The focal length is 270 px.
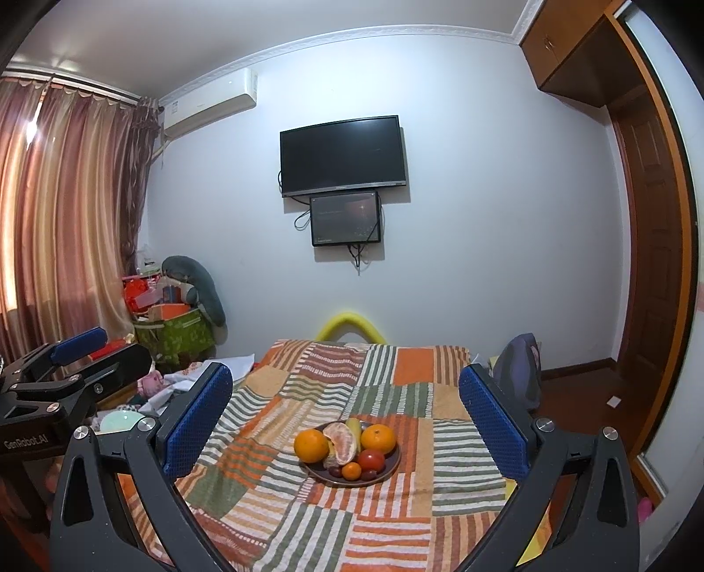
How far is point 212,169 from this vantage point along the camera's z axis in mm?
1635

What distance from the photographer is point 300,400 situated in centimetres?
65.7

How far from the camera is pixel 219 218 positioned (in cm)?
168.3

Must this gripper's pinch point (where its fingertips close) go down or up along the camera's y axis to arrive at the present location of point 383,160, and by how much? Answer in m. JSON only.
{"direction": "up", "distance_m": 0.751}

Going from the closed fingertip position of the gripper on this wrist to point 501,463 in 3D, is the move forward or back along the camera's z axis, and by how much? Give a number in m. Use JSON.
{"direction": "back", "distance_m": 0.059}

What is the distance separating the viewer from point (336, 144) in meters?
1.387

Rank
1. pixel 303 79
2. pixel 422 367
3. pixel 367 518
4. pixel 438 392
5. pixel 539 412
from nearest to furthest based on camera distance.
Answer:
pixel 367 518 < pixel 438 392 < pixel 422 367 < pixel 539 412 < pixel 303 79

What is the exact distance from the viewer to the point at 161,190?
68.87 inches

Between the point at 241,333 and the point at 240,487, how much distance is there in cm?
154.2

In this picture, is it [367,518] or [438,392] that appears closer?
[367,518]

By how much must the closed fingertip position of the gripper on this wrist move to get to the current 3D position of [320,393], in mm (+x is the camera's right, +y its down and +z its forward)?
(-63, 234, 559)

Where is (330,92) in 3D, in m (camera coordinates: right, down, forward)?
(-0.088, -1.268, 1.394)

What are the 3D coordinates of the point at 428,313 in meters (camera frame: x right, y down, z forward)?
(0.489, 0.129, 1.534)

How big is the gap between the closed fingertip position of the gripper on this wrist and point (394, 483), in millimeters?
383

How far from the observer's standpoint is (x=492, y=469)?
0.359 metres

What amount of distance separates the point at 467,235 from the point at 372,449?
1324mm

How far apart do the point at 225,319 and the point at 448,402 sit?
1.565m

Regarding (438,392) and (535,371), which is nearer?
(438,392)

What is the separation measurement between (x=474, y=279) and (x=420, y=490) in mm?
1329

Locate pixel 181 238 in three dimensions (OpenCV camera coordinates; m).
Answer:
(-1.229, -0.402, 1.772)

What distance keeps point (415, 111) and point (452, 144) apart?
0.303 metres

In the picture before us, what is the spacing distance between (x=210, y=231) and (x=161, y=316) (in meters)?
0.682

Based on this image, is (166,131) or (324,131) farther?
(166,131)

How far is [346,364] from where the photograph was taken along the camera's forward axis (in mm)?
815

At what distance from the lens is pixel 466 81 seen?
3.971 ft

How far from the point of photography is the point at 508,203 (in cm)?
132.0

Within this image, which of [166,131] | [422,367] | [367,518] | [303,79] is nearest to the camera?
[367,518]
